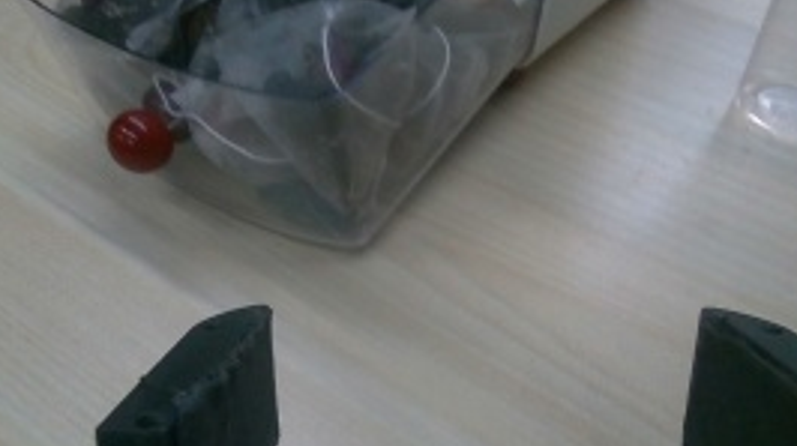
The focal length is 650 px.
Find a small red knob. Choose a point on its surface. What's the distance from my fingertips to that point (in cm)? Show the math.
Where the fingertips would meet: pixel (472, 352), depth ≈ 11.2 cm
Small red knob: pixel (142, 142), depth ≈ 17.6 cm
Forward = object depth − fingertip depth = 17.6 − 11.2 = 6.4 cm
Right of the fingertips ≈ -8.4 cm
Down from the fingertips ≈ -5.2 cm
Straight-line distance = √(forward² + right² + down²) = √(6.4² + (-8.4)² + (-5.2)²) = 11.8 cm
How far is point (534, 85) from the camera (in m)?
0.269
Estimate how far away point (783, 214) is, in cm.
22.7
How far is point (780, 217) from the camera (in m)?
0.226
